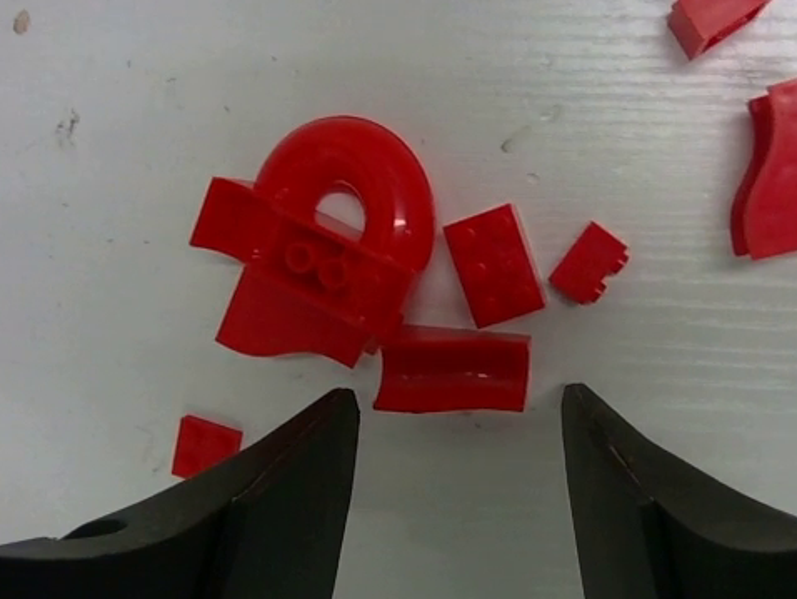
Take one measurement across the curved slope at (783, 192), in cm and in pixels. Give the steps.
Real size ≈ 3.1 cm
Endpoints: (764, 94), (795, 251)
Size in pixels = √((795 − 764)² + (251 − 94)²) = 160 px
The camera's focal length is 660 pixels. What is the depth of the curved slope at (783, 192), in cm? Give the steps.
Distance from the camera = focal length × real size ÷ size in pixels = 660 × 3.1 ÷ 160 = 12.8 cm
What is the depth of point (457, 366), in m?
0.148
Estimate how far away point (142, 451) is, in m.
0.172
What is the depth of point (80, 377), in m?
0.171
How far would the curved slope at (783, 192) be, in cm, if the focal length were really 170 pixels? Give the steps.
Distance from the camera = focal length × real size ÷ size in pixels = 170 × 3.1 ÷ 160 = 3.3 cm
